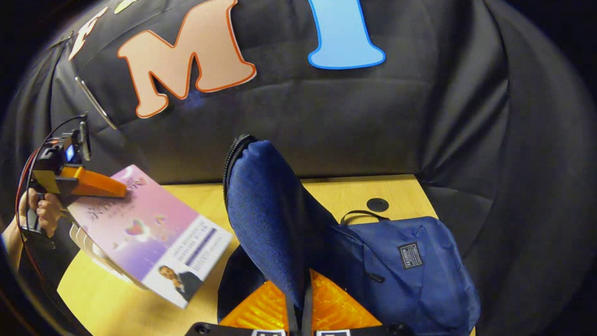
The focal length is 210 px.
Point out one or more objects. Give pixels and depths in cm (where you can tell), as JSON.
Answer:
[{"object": "pink book", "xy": [155, 237]}, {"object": "blue schoolbag", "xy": [407, 279], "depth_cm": 22.8}, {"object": "yellow wooden table", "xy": [149, 318]}]

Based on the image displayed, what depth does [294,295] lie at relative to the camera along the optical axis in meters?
0.089

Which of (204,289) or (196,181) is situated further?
(196,181)

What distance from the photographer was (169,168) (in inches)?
24.03

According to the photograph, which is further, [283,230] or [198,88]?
[198,88]

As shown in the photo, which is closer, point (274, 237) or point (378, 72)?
point (274, 237)

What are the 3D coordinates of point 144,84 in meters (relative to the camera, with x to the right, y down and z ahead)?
(-0.429, -0.282, 0.415)

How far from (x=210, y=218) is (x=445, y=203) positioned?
2.220 feet

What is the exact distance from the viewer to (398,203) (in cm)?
44.8

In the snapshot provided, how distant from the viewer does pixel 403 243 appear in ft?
0.942

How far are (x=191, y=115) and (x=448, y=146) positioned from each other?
2.228ft

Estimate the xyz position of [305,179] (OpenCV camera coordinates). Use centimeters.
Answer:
(2.1, 3.7, 58.1)

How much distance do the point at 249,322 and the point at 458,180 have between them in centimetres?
62.6

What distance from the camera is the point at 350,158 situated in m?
0.516

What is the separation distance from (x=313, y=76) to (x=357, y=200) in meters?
0.338

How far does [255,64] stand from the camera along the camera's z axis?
1.313 feet

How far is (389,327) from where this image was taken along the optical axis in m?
0.052

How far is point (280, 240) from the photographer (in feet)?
0.350
